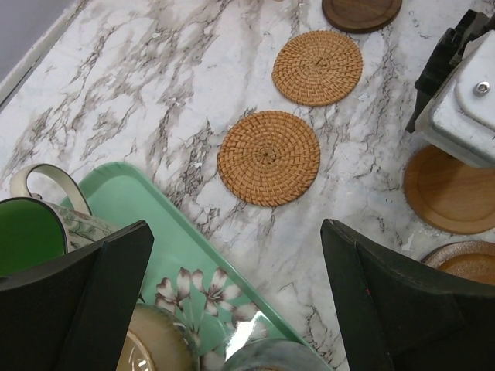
How far forward, along the gripper's axis, is the ringed dark brown coaster located at (353,15) from the tips of the jaws? No need to be exact. Use a full sentence. Answer: The fingertips would come level with the ringed dark brown coaster located at (353,15) after a forward move of 29 centimeters.
How far to the side of the end effector does the ringed dark brown coaster located at (353,15) lie? No need to be exact. Use a full sentence. Answer: The sideways correction needed to align the end effector with the ringed dark brown coaster located at (353,15) is 13 centimeters right.
The mint-green floral tray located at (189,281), relative to the gripper: left side or right side? Use a full sentence. Answer: The mint-green floral tray is positioned to the gripper's left.
what is distance of the mint-green floral tray to the camera
No need to be exact. Use a full sentence. Answer: Looking through the camera, the mint-green floral tray is about 29 centimeters away.
Is the woven coaster located at (268,154) less than 41 centimeters from where the fingers end? Answer: Yes.
